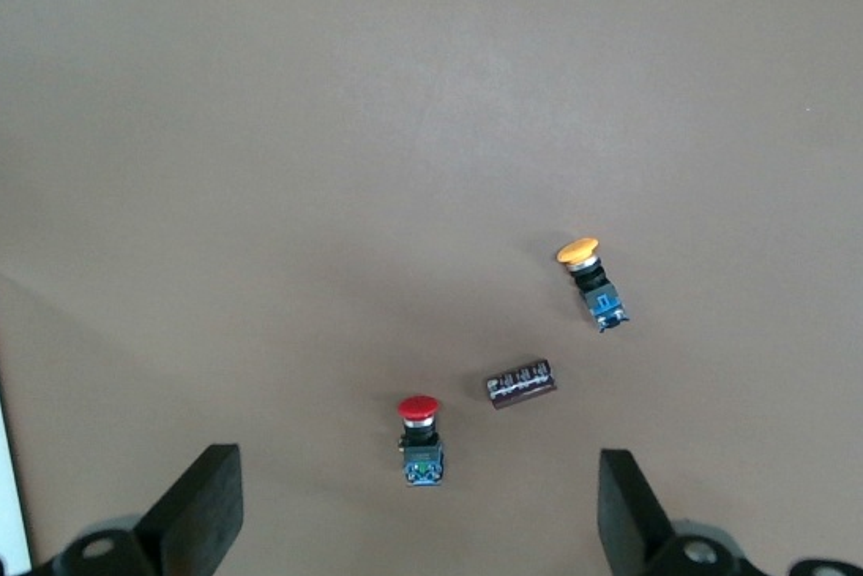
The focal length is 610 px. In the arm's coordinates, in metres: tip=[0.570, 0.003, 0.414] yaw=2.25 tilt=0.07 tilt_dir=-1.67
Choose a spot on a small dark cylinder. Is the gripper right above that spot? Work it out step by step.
Small dark cylinder: pixel (519, 381)
Spot straight below the gripper: (472, 275)
Error right in the image ≈ 0.043 m
Error up in the image ≈ -0.094 m
Image right, in the arm's axes = (cos(yaw), sin(yaw)) = (cos(2.25), sin(2.25)) = (-0.628, 0.778)
Image up, in the arm's axes = (-sin(yaw), cos(yaw)) = (-0.778, -0.628)
Move = error right × image right + error up × image up = 0.043 × (-0.628, 0.778) + (-0.094) × (-0.778, -0.628) = (0.046, 0.092) m
Target = tip + move = (0.570, 0.003) + (0.046, 0.092) = (0.616, 0.095) m
Length of the move = √(0.046² + 0.092²) = 0.103 m
Lined up (within 0.02 m)? 0.103 ≥ 0.02, so no
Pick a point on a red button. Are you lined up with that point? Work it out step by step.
Red button: pixel (417, 441)
Spot straight below the gripper: (472, 275)
Error right in the image ≈ -0.053 m
Error up in the image ≈ -0.153 m
Image right, in the arm's axes = (cos(yaw), sin(yaw)) = (cos(2.25), sin(2.25)) = (-0.628, 0.778)
Image up, in the arm's axes = (-sin(yaw), cos(yaw)) = (-0.778, -0.628)
Move = error right × image right + error up × image up = -0.053 × (-0.628, 0.778) + (-0.153) × (-0.778, -0.628) = (0.152, 0.055) m
Target = tip + move = (0.570, 0.003) + (0.152, 0.055) = (0.722, 0.058) m
Length of the move = √(0.152² + 0.055²) = 0.162 m
Lined up (within 0.02 m)? 0.162 ≥ 0.02, so no
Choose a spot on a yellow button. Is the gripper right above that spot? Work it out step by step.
Yellow button: pixel (594, 281)
Spot straight below the gripper: (472, 275)
Error right in the image ≈ 0.108 m
Error up in the image ≈ -0.001 m
Image right, in the arm's axes = (cos(yaw), sin(yaw)) = (cos(2.25), sin(2.25)) = (-0.628, 0.778)
Image up, in the arm's axes = (-sin(yaw), cos(yaw)) = (-0.778, -0.628)
Move = error right × image right + error up × image up = 0.108 × (-0.628, 0.778) + (-0.001) × (-0.778, -0.628) = (-0.067, 0.085) m
Target = tip + move = (0.570, 0.003) + (-0.067, 0.085) = (0.503, 0.088) m
Length of the move = √((-0.067)² + 0.085²) = 0.108 m
Lined up (within 0.02 m)? 0.108 ≥ 0.02, so no
